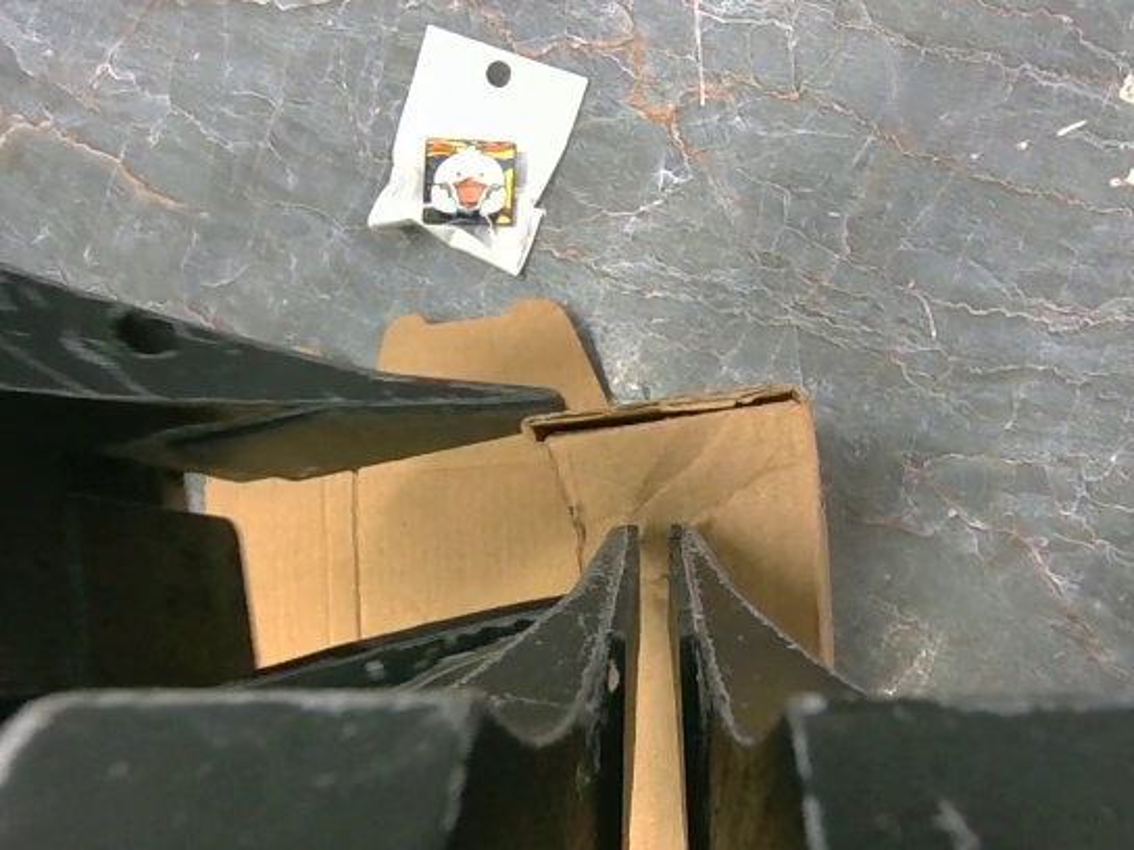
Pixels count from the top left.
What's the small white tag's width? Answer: About 2.0 inches.
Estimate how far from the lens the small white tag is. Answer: 9.8 inches or so.
